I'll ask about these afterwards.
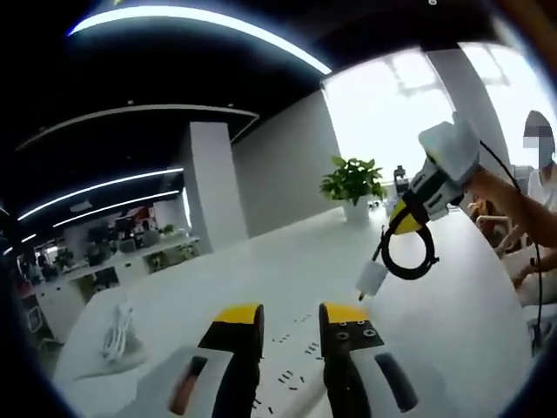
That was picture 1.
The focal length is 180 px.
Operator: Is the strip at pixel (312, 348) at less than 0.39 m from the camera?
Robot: Yes
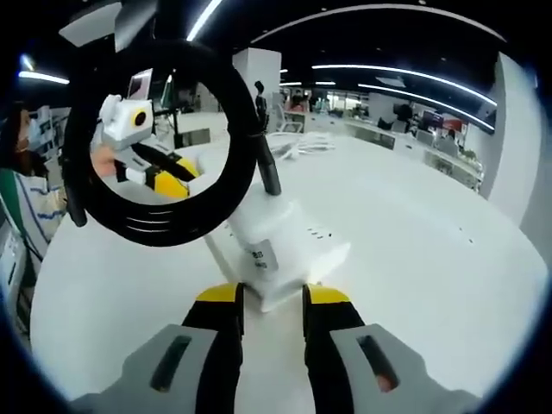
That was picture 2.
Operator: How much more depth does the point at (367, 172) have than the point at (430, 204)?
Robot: Roughly 0.11 m
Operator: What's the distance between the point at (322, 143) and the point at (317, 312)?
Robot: Roughly 0.47 m
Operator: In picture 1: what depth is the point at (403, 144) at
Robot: Roughly 1.73 m
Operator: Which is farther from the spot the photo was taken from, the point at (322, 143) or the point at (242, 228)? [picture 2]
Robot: The point at (322, 143)
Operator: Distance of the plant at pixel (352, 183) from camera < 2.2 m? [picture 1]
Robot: Yes
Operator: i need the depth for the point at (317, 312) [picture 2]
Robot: Roughly 0.08 m
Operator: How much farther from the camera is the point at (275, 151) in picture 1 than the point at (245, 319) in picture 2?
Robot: 2.83 m
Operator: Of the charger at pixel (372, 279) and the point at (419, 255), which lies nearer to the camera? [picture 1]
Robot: The charger at pixel (372, 279)
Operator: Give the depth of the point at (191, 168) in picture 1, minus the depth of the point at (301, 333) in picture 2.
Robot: 2.47 m
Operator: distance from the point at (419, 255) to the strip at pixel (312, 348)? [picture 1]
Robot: Roughly 0.35 m
